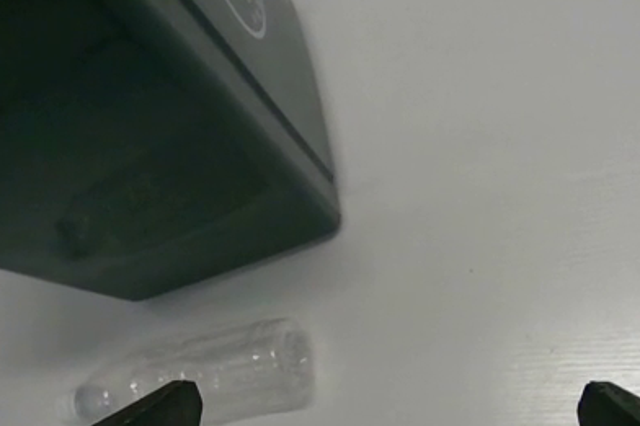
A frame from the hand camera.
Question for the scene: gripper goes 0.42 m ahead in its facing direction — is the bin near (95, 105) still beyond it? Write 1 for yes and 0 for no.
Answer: 0
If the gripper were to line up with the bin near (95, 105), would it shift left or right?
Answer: Left.
